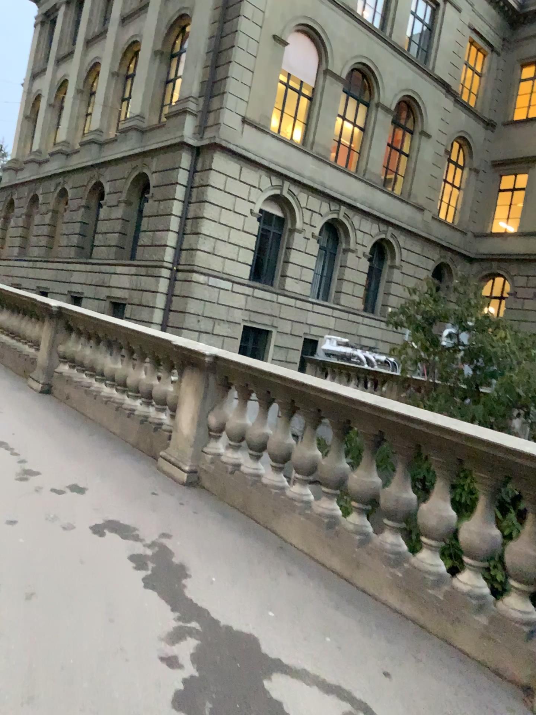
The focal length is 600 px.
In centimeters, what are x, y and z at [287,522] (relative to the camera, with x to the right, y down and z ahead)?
(13, 110, 382)

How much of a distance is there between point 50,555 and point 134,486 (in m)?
1.30

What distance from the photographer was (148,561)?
10.6ft

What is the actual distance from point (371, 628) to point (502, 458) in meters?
1.05

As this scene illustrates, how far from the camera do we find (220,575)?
3236 millimetres

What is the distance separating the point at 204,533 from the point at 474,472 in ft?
5.64

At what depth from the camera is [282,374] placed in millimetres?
3961

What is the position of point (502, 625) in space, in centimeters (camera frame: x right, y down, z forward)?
(109, 127, 277)

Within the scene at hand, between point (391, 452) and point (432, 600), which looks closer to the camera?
point (432, 600)

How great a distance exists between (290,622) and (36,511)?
68.0 inches

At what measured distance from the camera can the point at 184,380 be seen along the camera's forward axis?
15.7ft

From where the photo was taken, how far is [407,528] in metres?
3.38

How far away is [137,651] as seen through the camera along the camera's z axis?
243 cm

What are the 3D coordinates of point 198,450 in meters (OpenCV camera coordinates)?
(-0.54, 0.78, 4.68)

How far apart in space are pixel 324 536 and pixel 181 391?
1774mm

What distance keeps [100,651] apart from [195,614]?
0.52m

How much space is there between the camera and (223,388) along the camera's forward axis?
4578 millimetres

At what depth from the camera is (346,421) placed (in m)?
3.70

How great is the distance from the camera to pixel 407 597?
3.11 metres
